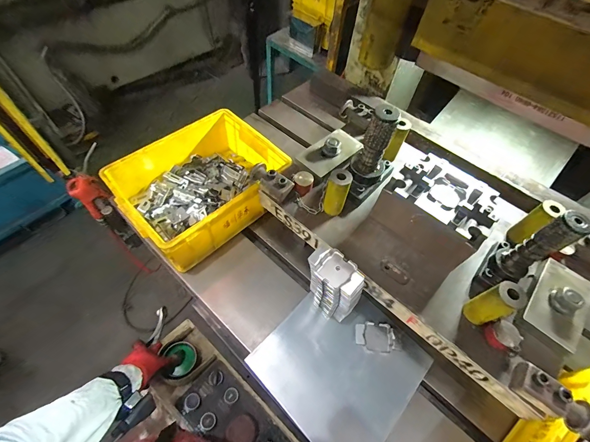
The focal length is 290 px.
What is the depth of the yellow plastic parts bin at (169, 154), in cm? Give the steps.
Endpoints: (133, 228), (260, 133)
Real size ≈ 37.3 cm
Apparent size = √((260 − 133)² + (228 − 133)²) = 159 px
Depth = focal length × real size ÷ apparent size = 290 × 37.3 ÷ 159 = 68.0 cm
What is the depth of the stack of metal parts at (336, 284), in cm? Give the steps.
Endpoints: (336, 249), (336, 320)
Real size ≈ 13.3 cm
Apparent size = 320 − 249 = 71 px
Depth = focal length × real size ÷ apparent size = 290 × 13.3 ÷ 71 = 54.3 cm
